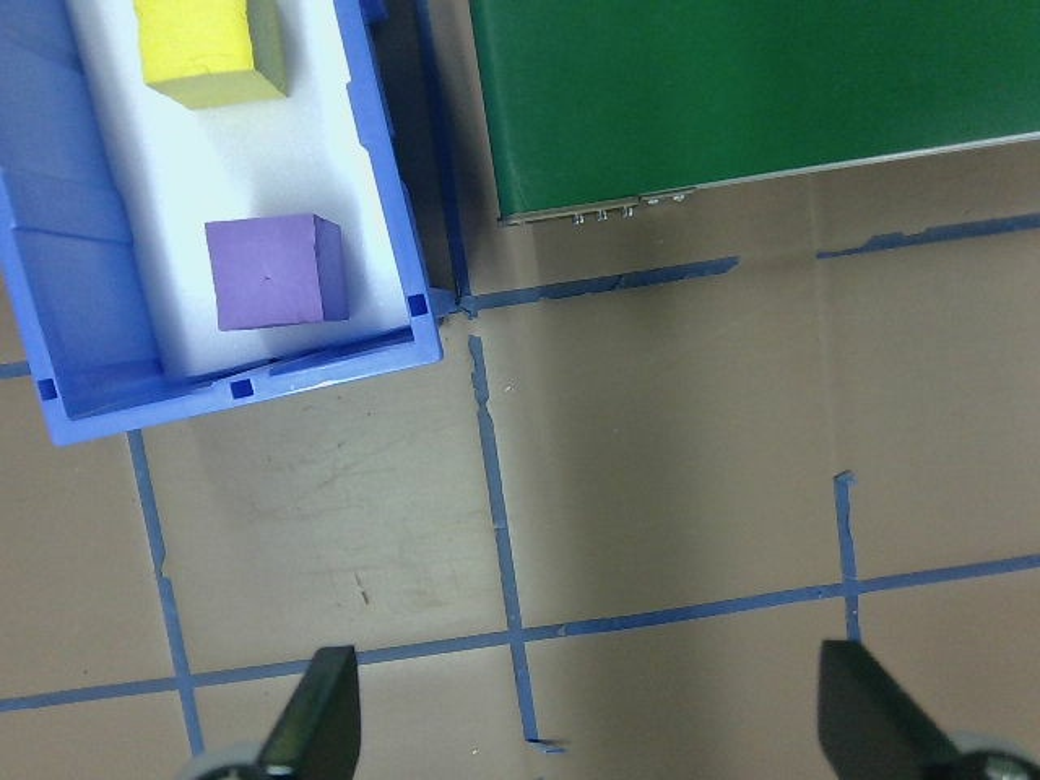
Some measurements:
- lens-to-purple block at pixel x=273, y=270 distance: 41.1 centimeters
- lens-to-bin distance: 39.4 centimeters
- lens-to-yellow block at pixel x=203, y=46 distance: 40.0 centimeters
